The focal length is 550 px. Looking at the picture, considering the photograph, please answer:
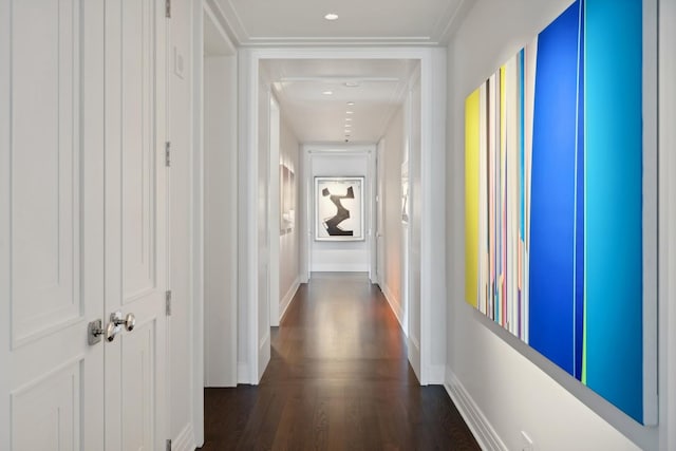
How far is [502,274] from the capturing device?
2527mm

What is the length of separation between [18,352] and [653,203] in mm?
1581

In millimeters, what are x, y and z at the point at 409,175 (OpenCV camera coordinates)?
(596, -415, 4590)

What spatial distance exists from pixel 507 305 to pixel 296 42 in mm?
2520

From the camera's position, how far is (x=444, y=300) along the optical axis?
4.05 metres

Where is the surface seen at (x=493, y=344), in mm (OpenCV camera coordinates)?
(800, 613, 2816)

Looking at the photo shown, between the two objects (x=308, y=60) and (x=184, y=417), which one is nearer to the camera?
(x=184, y=417)

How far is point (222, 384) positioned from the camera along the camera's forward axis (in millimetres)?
4004

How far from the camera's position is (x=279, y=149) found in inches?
257

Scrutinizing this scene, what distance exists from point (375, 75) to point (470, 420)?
9.73 feet

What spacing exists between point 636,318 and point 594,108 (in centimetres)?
63

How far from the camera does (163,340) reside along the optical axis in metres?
2.38

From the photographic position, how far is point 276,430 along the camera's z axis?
3211 millimetres

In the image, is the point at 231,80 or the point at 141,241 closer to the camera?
the point at 141,241

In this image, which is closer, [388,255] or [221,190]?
[221,190]

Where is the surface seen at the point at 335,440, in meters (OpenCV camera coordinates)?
(-0.01, 1.20, 3.05)

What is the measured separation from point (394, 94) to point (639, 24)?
14.4ft

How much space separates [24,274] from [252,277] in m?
2.78

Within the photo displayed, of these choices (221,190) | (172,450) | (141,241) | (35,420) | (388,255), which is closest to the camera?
(35,420)

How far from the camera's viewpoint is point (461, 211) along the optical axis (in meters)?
3.57

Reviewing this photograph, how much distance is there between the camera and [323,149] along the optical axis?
34.1 feet

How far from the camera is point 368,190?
11.5 meters

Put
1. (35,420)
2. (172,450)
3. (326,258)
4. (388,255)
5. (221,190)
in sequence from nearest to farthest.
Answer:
(35,420), (172,450), (221,190), (388,255), (326,258)
